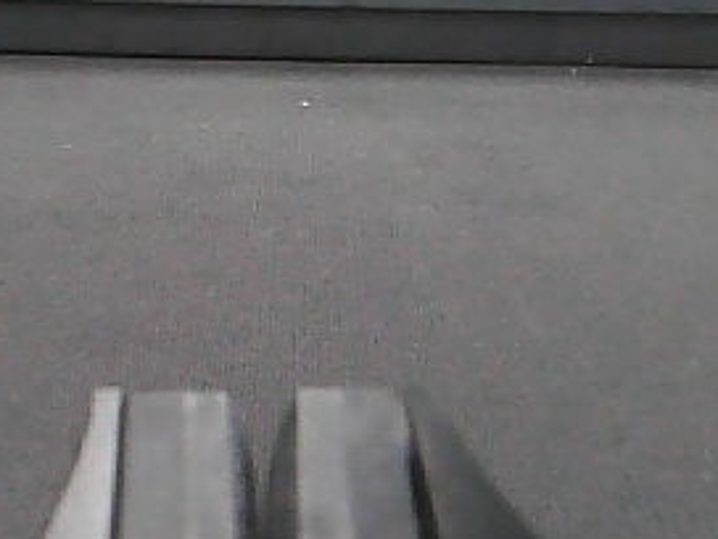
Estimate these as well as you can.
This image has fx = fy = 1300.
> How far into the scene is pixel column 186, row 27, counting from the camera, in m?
Somewhere near 0.909 m.
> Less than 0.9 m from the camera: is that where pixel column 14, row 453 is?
yes
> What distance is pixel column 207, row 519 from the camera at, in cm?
9.7 cm.
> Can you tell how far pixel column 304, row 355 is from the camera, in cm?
It's 51.6 cm away.
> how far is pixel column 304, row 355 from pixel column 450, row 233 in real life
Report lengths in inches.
Looks like 5.6 in.
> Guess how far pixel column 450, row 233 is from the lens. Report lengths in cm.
Roughly 63.2 cm from the viewpoint.
